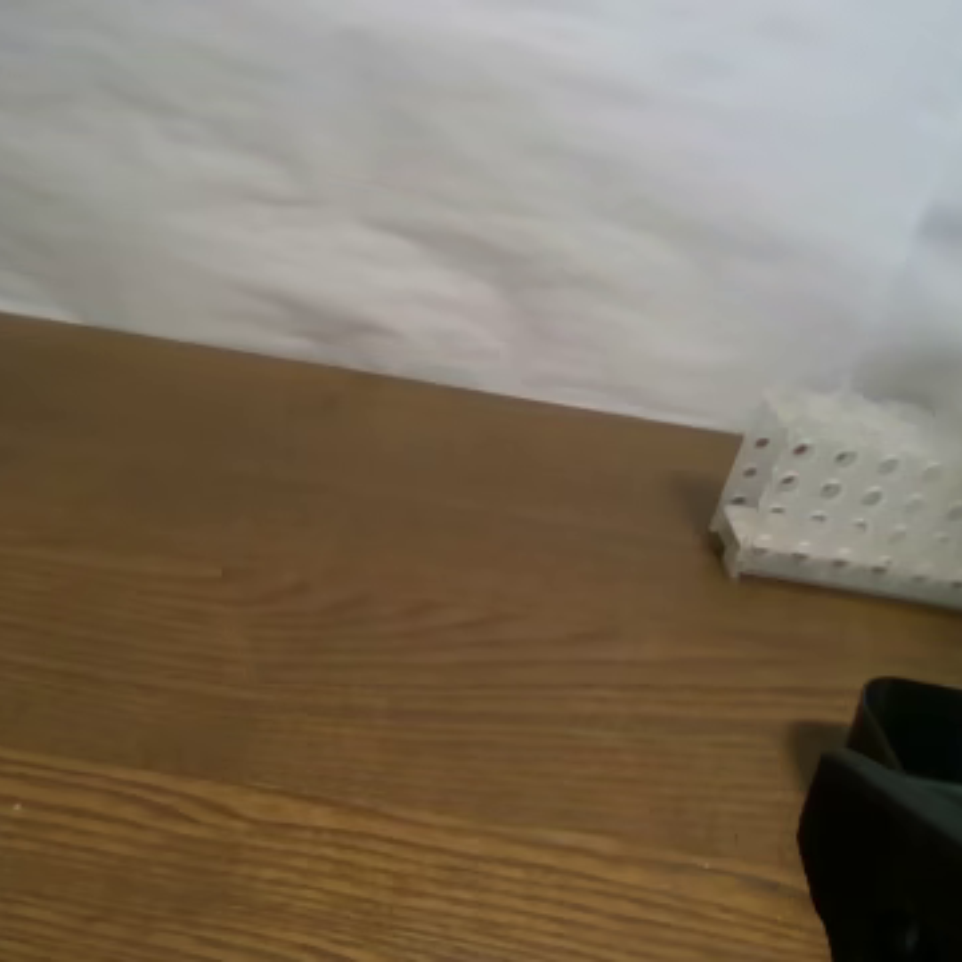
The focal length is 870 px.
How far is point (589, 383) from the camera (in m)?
0.623
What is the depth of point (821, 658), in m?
0.417
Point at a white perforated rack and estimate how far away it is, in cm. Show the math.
Position in the image: (901, 503)
Edges: (913, 599), (942, 414)
Size in pixels = sqrt((942 - 913)^2 + (599 - 414)^2) = 187 px
Physical size: about 10.1 cm
Depth = focal length * physical size / size in pixels = 870 * 10.1 / 187 = 47.0 cm
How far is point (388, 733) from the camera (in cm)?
33.9
